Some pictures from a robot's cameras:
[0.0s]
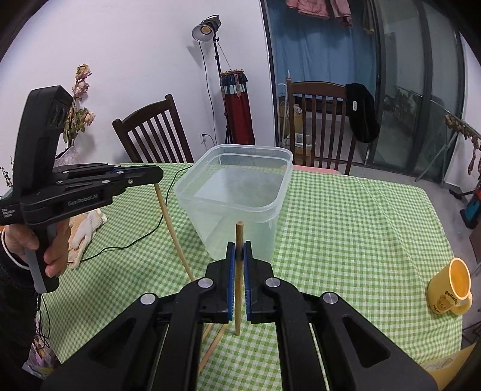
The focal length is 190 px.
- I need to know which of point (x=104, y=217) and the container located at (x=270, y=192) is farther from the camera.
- Point (x=104, y=217).
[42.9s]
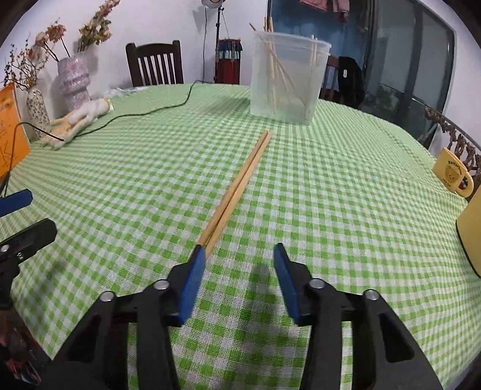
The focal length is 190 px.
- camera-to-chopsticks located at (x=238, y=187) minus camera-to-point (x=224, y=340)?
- ~99 millimeters.
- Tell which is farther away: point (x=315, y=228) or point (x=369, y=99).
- Point (x=369, y=99).
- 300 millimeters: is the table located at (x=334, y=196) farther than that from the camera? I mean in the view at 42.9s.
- No.
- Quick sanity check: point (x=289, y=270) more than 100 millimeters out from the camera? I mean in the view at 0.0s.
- Yes.
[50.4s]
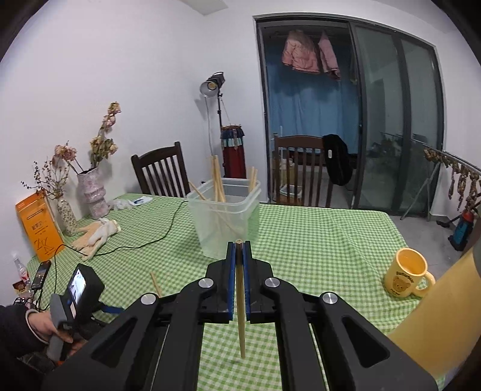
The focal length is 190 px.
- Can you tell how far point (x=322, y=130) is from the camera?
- ~2725 millimeters.
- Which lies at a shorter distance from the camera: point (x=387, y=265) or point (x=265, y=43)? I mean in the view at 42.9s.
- Point (x=387, y=265).
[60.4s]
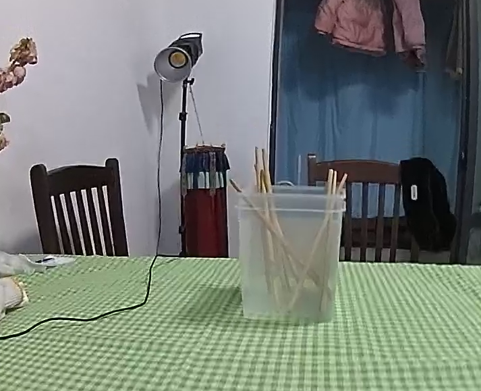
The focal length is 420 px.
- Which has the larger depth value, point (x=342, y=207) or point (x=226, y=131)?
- Point (x=226, y=131).
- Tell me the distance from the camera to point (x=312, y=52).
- ~3232 millimeters.
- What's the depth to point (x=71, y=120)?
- ~1409 millimeters.
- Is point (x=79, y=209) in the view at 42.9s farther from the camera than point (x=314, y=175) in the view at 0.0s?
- No.
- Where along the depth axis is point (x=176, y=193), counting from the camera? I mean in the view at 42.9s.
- ~180 millimeters.
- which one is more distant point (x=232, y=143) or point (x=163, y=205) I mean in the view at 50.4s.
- Point (x=232, y=143).
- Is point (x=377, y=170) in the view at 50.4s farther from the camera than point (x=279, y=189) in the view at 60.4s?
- Yes.
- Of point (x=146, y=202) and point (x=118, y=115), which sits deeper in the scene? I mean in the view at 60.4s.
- Point (x=146, y=202).
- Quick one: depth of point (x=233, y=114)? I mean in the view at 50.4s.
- ~1779 millimeters.
